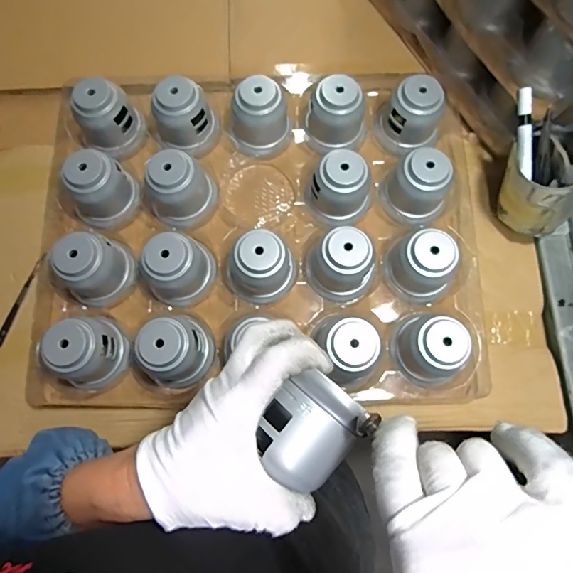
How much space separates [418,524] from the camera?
18.9 centimetres

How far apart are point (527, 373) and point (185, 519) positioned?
479mm

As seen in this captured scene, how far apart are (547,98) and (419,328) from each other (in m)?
0.314

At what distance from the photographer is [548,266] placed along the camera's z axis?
0.581 meters

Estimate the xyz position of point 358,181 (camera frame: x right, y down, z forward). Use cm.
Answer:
(8.8, -12.7, 52.8)

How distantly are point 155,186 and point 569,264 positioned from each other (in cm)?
54.7

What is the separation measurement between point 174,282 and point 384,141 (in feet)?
1.129

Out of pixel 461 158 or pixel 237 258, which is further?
pixel 461 158

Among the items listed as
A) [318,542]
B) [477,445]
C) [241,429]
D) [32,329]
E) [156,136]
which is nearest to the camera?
[477,445]

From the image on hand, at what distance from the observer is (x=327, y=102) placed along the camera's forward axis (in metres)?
0.563

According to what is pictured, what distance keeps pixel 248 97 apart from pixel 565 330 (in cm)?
50.6

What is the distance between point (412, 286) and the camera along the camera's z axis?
22.05 inches

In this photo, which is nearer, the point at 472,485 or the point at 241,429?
the point at 472,485

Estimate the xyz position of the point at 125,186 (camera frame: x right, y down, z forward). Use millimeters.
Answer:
(-217, -134, 586)

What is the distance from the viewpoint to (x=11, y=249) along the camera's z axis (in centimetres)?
59.5

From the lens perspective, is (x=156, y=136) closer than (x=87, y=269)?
No

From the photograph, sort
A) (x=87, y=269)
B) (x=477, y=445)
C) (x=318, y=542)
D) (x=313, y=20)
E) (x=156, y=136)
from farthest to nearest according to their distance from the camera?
(x=313, y=20) > (x=156, y=136) > (x=87, y=269) > (x=318, y=542) > (x=477, y=445)

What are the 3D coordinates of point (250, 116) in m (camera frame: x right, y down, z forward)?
(-0.047, -0.221, 0.565)

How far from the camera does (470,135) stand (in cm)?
63.1

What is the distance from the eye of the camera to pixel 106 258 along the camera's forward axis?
516 mm

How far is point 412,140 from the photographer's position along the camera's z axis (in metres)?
0.598

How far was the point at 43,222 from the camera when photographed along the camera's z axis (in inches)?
23.23
